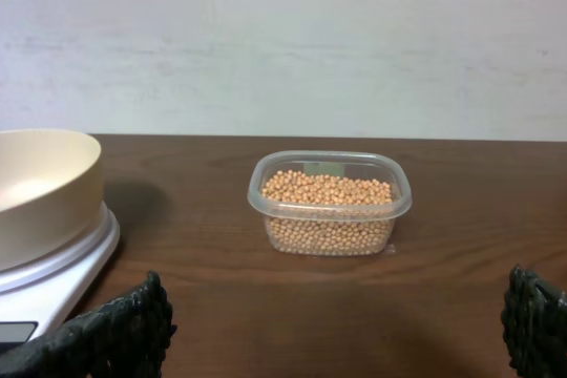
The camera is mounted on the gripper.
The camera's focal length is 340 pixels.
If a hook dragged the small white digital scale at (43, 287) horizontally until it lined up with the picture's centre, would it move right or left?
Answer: Right.
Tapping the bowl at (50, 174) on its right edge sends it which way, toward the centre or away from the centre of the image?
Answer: Away from the centre.
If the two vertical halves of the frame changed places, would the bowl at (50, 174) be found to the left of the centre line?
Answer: No.
